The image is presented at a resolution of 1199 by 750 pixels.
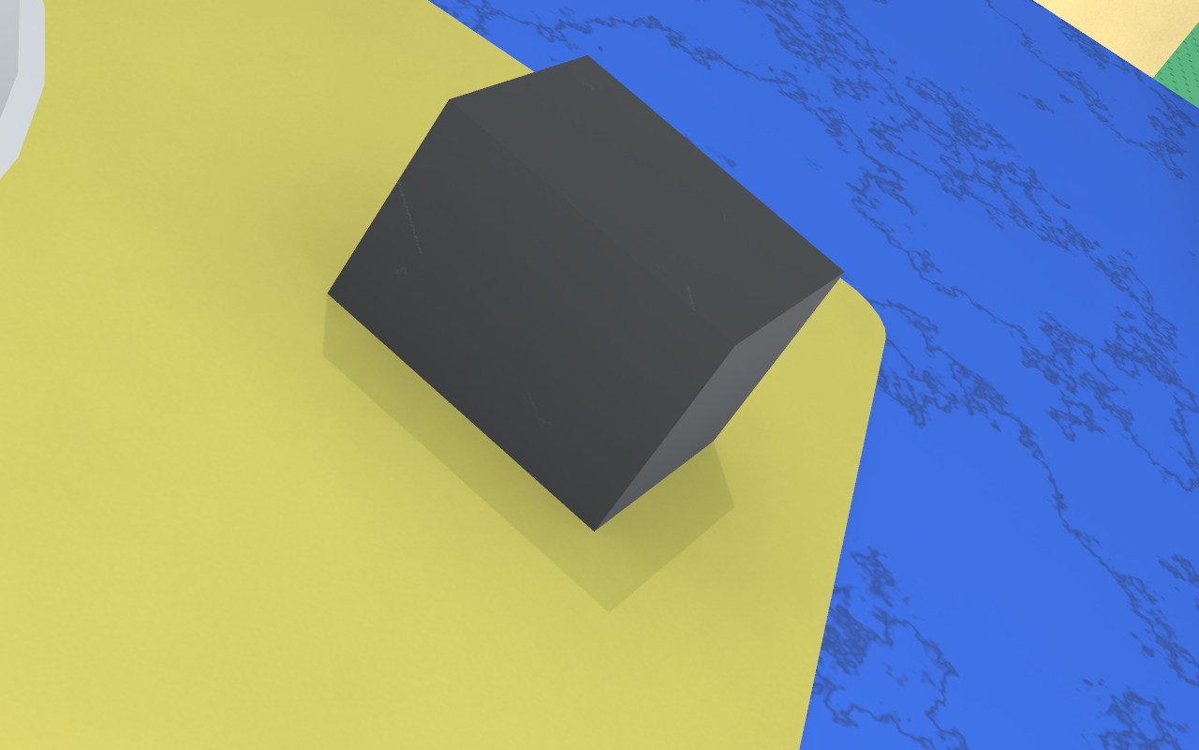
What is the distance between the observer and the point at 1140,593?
1.365ft

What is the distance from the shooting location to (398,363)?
33.4 cm

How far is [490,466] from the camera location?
0.327 m

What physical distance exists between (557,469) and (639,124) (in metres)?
0.060

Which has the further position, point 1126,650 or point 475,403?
point 1126,650

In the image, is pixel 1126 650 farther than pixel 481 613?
Yes

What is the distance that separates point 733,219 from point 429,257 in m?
0.049

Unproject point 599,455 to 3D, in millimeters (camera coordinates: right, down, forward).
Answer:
(0, 12, 325)

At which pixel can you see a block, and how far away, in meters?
[581, 282], 0.319 meters

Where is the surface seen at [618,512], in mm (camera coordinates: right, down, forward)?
(3, 21, 336)

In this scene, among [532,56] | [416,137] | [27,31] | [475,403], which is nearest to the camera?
[27,31]

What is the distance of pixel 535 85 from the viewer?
34.0 cm

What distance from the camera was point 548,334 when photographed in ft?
1.060

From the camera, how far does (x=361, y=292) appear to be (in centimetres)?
33.5

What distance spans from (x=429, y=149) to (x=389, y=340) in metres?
0.031

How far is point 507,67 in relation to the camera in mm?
438

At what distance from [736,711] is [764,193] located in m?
0.172

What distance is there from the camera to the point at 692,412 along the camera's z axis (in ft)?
1.061
